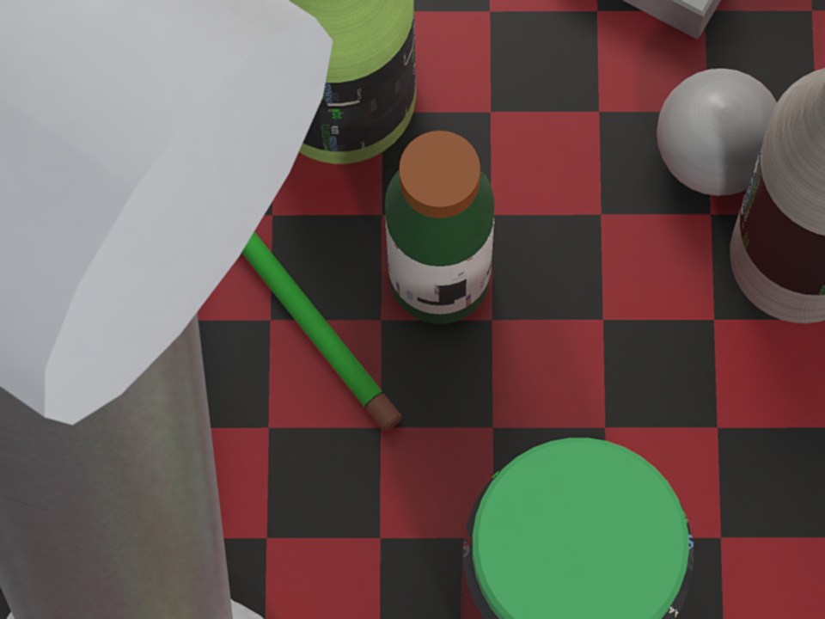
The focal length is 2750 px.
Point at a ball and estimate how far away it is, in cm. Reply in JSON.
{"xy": [714, 130], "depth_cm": 111.4}
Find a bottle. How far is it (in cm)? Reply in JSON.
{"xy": [439, 229], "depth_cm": 104.0}
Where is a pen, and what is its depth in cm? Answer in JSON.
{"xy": [320, 334], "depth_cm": 113.3}
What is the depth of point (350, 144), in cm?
114.3
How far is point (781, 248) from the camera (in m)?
1.067
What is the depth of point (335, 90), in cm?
108.3
